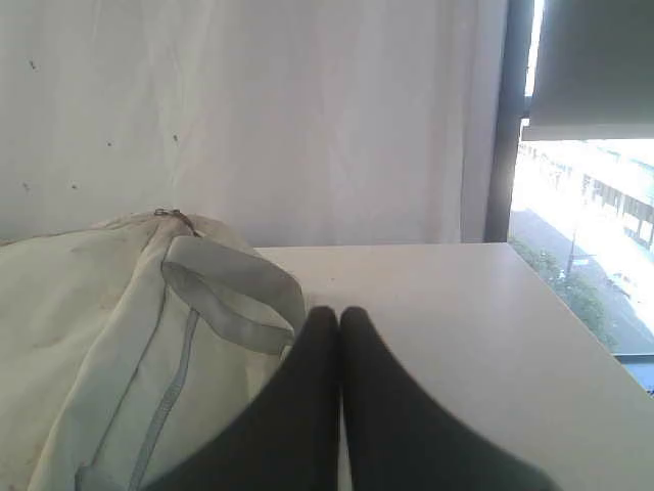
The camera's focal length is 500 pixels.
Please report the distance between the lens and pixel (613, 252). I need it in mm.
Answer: roughly 1564 mm
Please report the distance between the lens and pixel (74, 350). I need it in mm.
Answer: roughly 351 mm
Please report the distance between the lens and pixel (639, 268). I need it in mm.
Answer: roughly 1584 mm
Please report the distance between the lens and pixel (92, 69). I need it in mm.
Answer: roughly 722 mm
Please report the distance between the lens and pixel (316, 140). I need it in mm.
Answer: roughly 762 mm
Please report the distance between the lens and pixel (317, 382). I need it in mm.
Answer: roughly 85 mm
